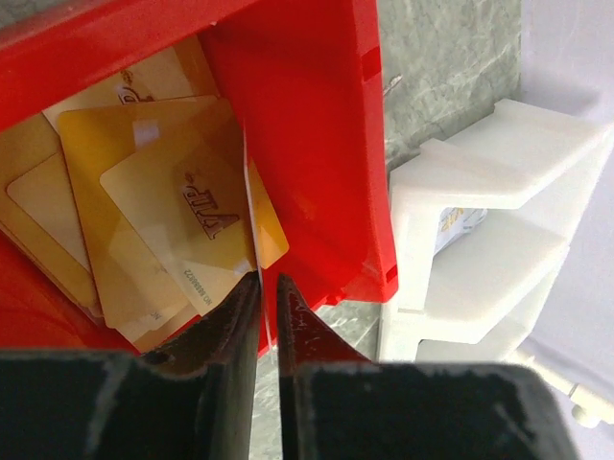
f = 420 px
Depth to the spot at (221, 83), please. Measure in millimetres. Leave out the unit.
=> 154
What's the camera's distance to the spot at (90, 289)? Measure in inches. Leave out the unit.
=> 5.9
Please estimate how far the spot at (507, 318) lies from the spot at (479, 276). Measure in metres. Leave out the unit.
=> 0.135
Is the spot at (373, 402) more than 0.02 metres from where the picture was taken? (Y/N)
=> Y
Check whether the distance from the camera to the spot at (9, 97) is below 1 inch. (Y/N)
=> N
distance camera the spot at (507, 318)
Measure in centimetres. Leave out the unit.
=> 43.4
